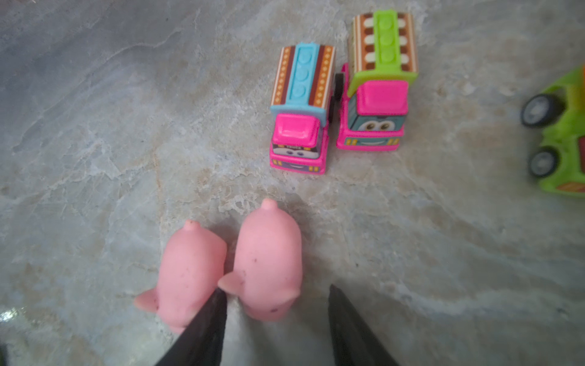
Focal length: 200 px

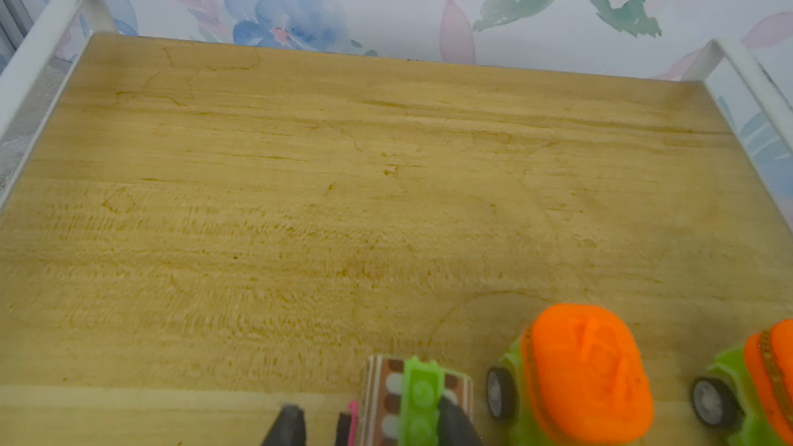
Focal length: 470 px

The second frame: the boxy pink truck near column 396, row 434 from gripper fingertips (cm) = 1
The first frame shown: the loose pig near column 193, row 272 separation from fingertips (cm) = 4
